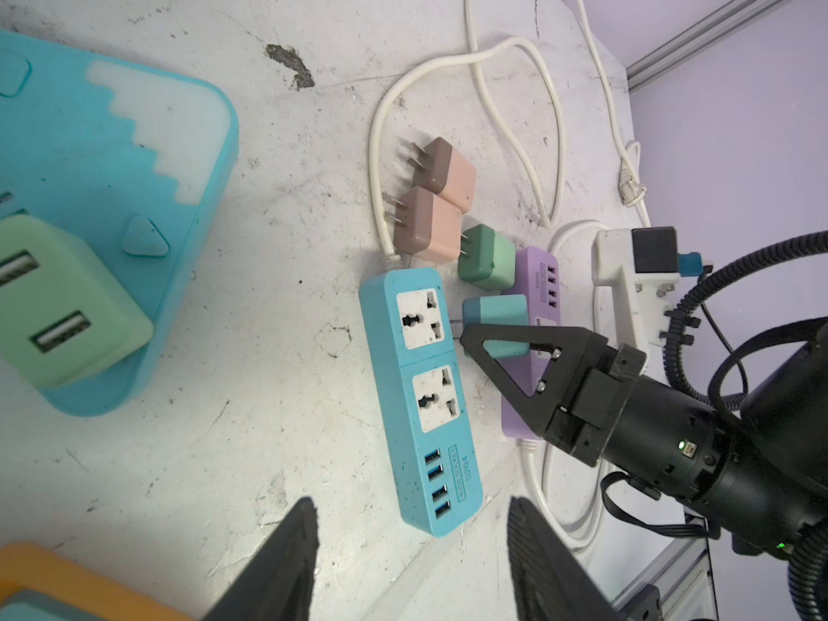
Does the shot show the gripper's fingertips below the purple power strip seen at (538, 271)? yes
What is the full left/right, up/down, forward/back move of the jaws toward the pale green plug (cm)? 9.9 cm left, 4.9 cm up and 2.6 cm forward
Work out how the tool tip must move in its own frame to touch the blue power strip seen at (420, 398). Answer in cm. 0.3 cm right, 5.8 cm down and 11.9 cm forward
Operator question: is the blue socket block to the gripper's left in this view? yes
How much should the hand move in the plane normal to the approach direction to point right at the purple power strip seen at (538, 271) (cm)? 11.2 cm right and 2.6 cm down
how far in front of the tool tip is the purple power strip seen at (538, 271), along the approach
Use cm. approximately 24.6 cm
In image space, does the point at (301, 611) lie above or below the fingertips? below
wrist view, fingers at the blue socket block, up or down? up
